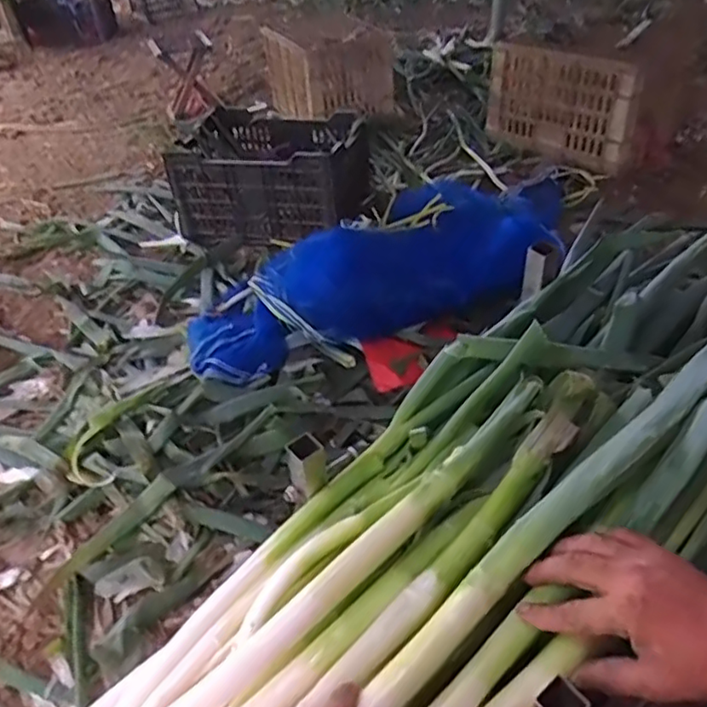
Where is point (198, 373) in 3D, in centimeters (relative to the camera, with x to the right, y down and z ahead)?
(-28.8, 3.7, 117.9)

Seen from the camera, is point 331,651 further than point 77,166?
No

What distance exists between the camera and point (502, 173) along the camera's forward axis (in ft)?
6.29

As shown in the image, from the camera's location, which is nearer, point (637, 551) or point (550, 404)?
point (637, 551)

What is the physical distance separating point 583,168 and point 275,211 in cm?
105.6

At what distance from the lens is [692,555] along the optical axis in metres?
0.51

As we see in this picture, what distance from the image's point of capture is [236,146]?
179.3 cm

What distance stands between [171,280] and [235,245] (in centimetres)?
22.9

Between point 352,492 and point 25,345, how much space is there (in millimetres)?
1085

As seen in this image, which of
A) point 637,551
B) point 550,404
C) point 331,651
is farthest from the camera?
point 550,404

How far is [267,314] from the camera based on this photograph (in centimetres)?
128.6

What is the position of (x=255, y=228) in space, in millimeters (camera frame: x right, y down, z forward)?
(-254, -325, 1652)

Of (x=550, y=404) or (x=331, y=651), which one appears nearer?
(x=331, y=651)

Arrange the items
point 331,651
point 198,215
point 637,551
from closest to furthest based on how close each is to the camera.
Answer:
point 637,551 < point 331,651 < point 198,215

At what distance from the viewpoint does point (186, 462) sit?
1.02m

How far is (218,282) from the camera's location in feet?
4.98

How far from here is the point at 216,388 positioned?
1174mm

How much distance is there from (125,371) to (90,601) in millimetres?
492

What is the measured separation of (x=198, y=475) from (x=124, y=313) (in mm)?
604

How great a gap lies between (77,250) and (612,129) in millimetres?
1592

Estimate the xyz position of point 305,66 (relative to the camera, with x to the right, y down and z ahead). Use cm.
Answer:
(-16.8, -99.8, 220.6)

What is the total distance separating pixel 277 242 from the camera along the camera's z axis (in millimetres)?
1644

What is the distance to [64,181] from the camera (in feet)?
7.03
